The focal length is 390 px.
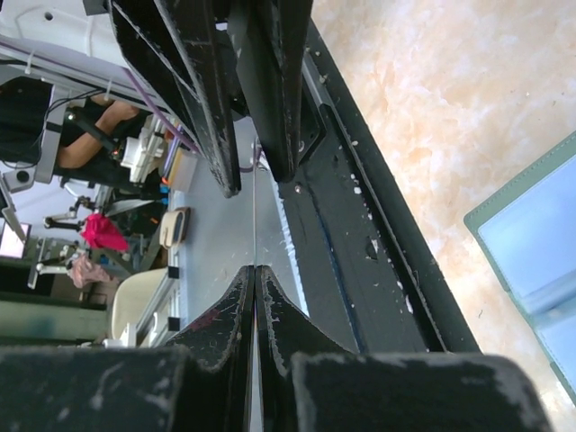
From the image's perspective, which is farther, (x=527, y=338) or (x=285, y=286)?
(x=285, y=286)

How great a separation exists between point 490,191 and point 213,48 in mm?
220

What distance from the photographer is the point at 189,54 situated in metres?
0.116

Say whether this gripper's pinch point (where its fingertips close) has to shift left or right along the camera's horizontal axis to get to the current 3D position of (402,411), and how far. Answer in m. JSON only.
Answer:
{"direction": "right", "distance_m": 0.021}

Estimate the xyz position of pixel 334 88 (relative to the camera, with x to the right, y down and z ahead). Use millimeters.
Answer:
(54, -151, 465)

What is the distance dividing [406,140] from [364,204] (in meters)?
0.069

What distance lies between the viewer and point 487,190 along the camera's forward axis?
26.9 centimetres

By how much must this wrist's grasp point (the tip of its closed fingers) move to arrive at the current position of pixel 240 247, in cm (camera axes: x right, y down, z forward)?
(-5.9, 2.6, 43.1)

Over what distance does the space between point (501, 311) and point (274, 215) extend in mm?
312

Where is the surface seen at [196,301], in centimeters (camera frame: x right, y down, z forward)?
(-16.6, 15.5, 69.4)

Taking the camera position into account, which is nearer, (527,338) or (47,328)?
(527,338)

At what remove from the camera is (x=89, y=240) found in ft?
9.071

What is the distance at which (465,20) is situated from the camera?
314 millimetres

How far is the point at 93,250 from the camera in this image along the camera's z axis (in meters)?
3.020

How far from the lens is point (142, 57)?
0.489 feet

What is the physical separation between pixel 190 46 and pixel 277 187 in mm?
404

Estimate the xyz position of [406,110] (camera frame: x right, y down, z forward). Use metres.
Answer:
(0.104, -0.094, 0.351)

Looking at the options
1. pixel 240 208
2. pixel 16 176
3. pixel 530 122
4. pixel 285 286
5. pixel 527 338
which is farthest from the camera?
pixel 16 176

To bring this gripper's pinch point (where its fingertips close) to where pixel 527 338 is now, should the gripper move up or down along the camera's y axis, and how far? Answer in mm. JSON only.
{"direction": "down", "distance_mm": 49}

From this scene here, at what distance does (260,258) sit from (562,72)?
0.373 m

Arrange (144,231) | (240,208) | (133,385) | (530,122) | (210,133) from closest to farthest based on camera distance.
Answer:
(133,385), (210,133), (530,122), (240,208), (144,231)

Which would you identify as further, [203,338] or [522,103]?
[522,103]

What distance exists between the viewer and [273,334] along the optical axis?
0.082 meters

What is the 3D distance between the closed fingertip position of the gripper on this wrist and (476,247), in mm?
182

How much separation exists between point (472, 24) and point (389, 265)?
7.87 inches

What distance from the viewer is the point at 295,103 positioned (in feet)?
0.450

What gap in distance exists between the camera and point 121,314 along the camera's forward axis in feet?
4.678
